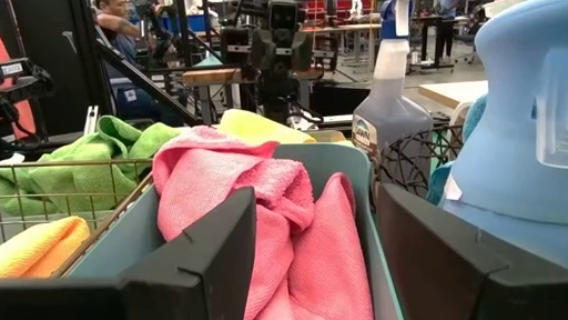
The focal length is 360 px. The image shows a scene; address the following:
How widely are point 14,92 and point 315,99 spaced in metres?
2.369

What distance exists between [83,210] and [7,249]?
0.313 feet

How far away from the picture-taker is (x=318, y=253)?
30.2 cm

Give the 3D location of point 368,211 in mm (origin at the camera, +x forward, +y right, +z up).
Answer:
(314, 73, -44)

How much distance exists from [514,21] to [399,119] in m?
0.336

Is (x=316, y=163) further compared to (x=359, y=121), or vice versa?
(x=359, y=121)

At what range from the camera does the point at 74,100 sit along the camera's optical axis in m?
3.551

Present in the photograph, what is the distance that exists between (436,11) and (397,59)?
5220mm

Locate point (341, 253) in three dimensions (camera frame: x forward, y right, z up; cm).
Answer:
(29.3, 4.6, -7.5)

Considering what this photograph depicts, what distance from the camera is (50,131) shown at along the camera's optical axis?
360.1cm

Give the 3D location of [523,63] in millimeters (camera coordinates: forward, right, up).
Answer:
(109, 73, 29)

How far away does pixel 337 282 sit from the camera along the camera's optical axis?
0.285 meters

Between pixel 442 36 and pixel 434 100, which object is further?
pixel 442 36

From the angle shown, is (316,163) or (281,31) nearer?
(316,163)

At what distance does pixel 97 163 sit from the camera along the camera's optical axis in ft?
1.158

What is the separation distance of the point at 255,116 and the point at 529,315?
0.509 m

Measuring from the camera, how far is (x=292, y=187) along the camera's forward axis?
32.4cm

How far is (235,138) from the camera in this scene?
1.123ft

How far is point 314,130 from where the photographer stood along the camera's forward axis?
2.471ft

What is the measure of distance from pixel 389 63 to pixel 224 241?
422 mm

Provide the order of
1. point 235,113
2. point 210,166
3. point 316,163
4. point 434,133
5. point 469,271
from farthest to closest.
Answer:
point 235,113, point 434,133, point 316,163, point 210,166, point 469,271

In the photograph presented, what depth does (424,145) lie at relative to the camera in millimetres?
426

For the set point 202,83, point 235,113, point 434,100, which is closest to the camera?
point 235,113
